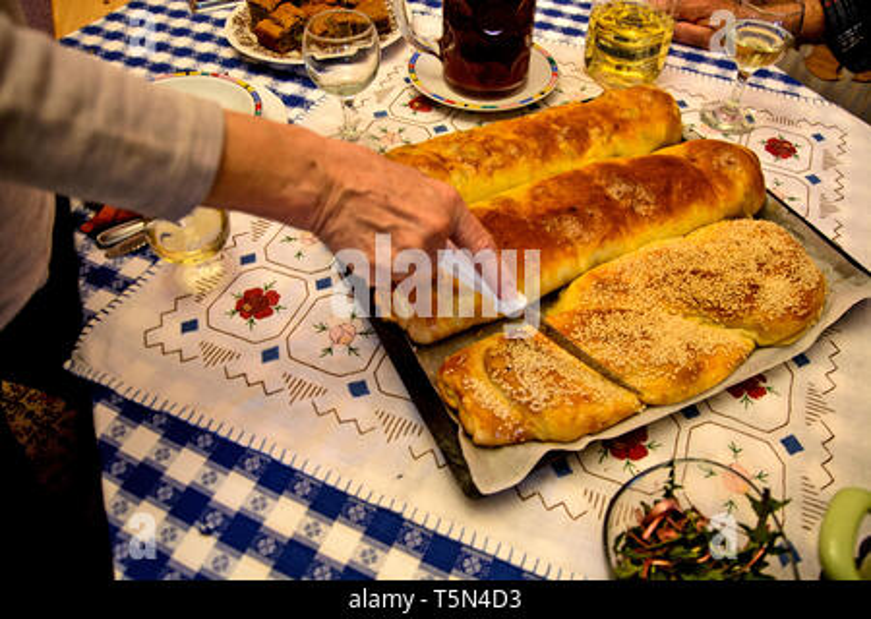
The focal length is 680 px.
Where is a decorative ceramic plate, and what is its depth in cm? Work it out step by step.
Pixel: (461, 101)
Opposite edges: (413, 84), (556, 84)
Apparent size = 556 - 413 = 143 px
Actual size ≈ 18.6 cm
Distance = focal length * actual size / apparent size = 680 * 18.6 / 143 = 88.4 cm
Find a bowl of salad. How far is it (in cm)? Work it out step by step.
Pixel: (695, 527)
Opposite edges: (604, 519), (784, 536)
Apparent size = sqrt((784 - 604)^2 + (536 - 519)^2) = 181 px
Actual size ≈ 13.0 cm
Distance = focal length * actual size / apparent size = 680 * 13.0 / 181 = 48.8 cm
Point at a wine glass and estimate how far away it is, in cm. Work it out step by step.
Pixel: (341, 58)
Opposite edges: (337, 8), (353, 140)
Apparent size = sqrt((353 - 337)^2 + (140 - 8)^2) = 133 px
Actual size ≈ 14.4 cm
Distance = focal length * actual size / apparent size = 680 * 14.4 / 133 = 73.6 cm
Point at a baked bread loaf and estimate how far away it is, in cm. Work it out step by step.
Pixel: (639, 335)
Opposite edges: (461, 412), (810, 258)
Apparent size = sqrt((810 - 461)^2 + (412 - 258)^2) = 381 px
Actual size ≈ 33.7 cm
Distance = focal length * actual size / apparent size = 680 * 33.7 / 381 = 60.1 cm
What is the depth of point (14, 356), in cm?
62.0
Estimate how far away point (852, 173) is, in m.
0.804
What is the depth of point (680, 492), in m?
0.518
